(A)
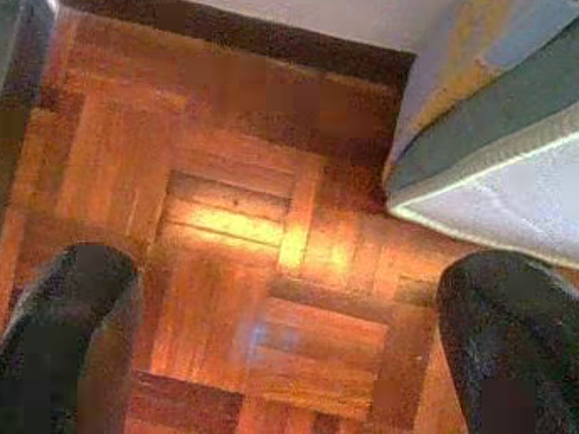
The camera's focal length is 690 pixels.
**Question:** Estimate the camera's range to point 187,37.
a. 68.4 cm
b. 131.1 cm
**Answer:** a

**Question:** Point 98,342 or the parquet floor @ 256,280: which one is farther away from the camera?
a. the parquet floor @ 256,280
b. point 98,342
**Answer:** a

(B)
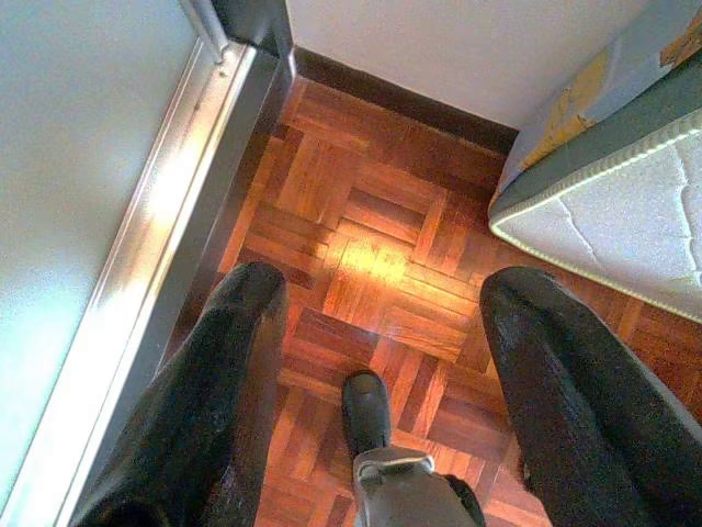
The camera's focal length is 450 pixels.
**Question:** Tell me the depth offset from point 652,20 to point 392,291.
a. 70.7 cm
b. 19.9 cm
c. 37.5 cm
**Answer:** c

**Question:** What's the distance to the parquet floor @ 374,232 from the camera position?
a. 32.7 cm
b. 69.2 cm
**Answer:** b

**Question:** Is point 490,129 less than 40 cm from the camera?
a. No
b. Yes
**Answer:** a

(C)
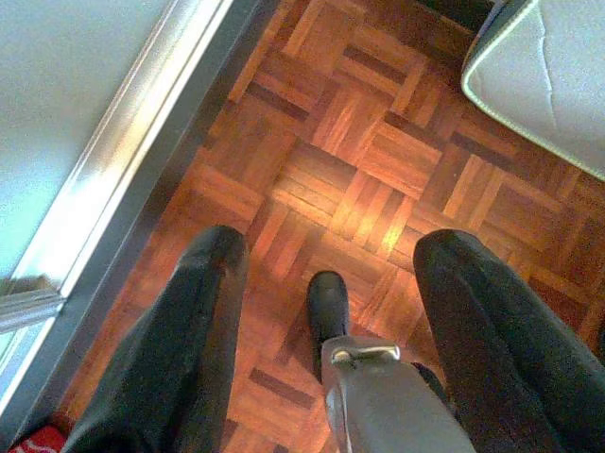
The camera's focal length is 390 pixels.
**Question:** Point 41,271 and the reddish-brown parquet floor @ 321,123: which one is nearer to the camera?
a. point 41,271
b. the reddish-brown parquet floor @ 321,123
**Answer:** a

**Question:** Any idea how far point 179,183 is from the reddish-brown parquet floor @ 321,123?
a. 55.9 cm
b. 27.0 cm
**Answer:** b

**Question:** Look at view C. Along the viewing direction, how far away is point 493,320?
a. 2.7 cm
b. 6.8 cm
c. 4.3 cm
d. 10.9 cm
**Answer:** b

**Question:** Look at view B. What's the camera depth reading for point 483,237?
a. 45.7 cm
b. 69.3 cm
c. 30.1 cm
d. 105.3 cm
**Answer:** b

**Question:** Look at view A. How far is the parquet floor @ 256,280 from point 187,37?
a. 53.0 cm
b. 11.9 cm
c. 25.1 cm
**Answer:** c

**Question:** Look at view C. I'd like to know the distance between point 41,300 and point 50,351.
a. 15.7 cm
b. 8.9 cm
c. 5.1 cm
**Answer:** b

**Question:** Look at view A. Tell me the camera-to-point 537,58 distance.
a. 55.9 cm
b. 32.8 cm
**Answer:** b

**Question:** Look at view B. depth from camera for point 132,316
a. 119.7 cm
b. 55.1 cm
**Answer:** b

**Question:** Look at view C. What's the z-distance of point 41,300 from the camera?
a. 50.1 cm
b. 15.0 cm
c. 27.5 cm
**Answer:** a

